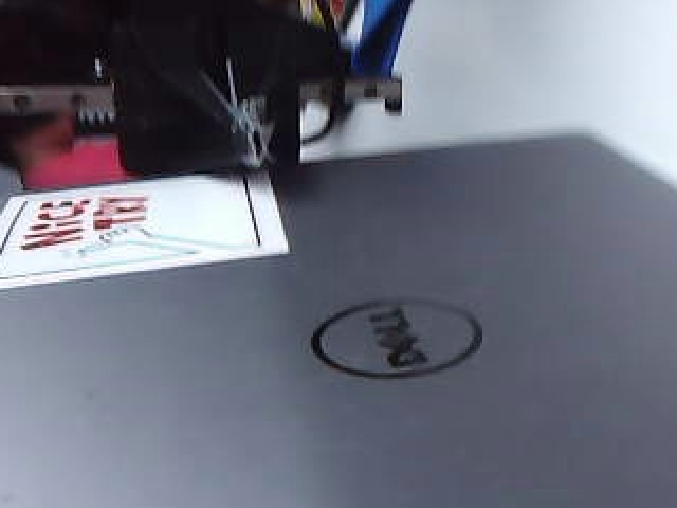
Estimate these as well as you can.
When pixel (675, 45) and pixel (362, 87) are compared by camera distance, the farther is pixel (362, 87).
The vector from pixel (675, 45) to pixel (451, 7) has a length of 23.5 cm.
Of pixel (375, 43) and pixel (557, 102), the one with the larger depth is pixel (375, 43).
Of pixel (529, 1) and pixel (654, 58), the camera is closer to pixel (654, 58).
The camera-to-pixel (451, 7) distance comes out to 56.4 cm.
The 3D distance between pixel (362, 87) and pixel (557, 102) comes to 8.7 cm.
